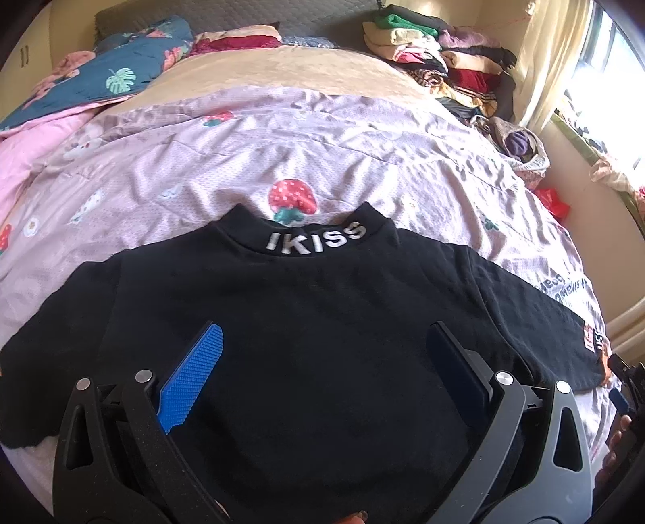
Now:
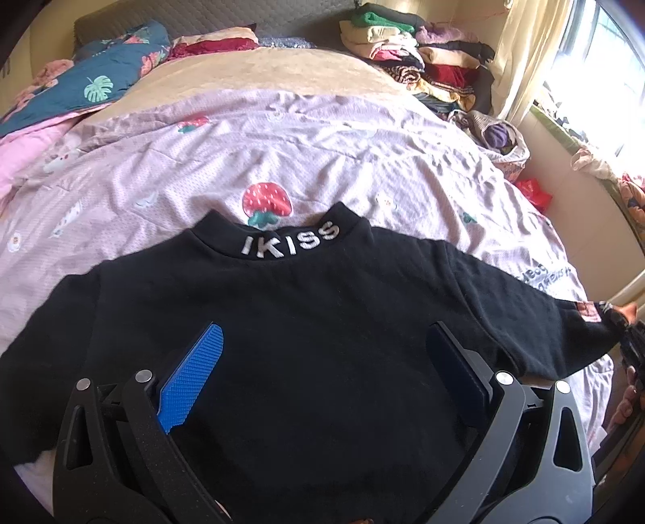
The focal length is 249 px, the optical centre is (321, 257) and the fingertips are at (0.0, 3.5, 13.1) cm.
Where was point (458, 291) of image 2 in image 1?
[479, 297]
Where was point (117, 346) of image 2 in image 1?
[136, 334]
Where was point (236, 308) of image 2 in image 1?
[262, 302]
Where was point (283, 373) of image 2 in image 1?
[306, 369]
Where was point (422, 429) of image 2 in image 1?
[437, 431]
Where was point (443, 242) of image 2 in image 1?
[466, 248]
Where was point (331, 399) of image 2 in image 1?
[350, 397]
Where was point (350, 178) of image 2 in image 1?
[375, 179]
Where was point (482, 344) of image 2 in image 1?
[500, 351]
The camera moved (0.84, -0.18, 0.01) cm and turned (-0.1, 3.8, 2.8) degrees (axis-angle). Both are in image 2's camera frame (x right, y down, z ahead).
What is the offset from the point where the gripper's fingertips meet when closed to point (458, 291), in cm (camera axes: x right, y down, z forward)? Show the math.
Same point in image 1: (479, 297)
Lens distortion: too large to triangulate
Estimated depth ≈ 21.6 cm
Right of the camera ≈ 13.3 cm
Down from the camera ≈ 3.3 cm
From the fingertips = (right, down, depth) − fingertips = (13.3, 3.3, 21.6) − (0.0, 3.5, 13.1) = (13.3, -0.2, 8.5) cm
Between the fingers? no
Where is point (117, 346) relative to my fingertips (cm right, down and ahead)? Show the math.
Same point in image 1: (136, 334)
Lens distortion: too large to triangulate
Estimated depth ≈ 13.9 cm
Right of the camera ≈ -16.3 cm
Down from the camera ≈ 7.1 cm
From the fingertips = (right, down, depth) − fingertips = (-16.3, 7.1, 13.9) − (0.0, 3.5, 13.1) = (-16.3, 3.6, 0.8) cm
Between the fingers? no
